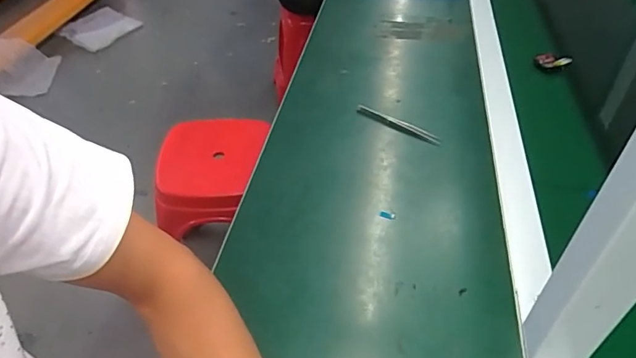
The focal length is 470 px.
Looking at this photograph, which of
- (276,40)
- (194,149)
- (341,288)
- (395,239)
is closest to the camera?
(341,288)

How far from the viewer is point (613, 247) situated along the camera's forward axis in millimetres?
300

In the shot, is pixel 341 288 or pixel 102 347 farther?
pixel 102 347

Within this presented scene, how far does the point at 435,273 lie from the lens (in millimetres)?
471

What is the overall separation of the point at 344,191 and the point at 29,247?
34.8 centimetres

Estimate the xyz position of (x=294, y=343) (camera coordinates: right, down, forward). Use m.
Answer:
(-0.022, 0.151, 0.431)

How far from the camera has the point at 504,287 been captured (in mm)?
456

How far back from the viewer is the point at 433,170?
1.893 ft

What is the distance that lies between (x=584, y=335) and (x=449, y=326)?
113 millimetres

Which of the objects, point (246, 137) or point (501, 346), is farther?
point (246, 137)

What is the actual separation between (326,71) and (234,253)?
348mm

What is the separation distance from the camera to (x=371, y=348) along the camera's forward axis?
41.7 cm

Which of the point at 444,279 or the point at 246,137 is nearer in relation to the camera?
the point at 444,279

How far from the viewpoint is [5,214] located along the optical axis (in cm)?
26.5

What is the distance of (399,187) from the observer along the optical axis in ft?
1.839

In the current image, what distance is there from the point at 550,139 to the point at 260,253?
0.578m

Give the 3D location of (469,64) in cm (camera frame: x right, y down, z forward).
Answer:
(23.6, -17.8, 73.0)

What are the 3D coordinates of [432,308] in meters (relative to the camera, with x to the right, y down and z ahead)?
(0.109, 0.124, 0.445)

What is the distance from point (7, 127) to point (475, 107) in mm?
546

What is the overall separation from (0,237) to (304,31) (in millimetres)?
1419

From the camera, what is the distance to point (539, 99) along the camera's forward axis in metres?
0.790

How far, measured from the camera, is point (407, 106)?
0.685 meters

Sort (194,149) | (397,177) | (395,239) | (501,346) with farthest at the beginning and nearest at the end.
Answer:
(194,149) > (397,177) > (395,239) > (501,346)
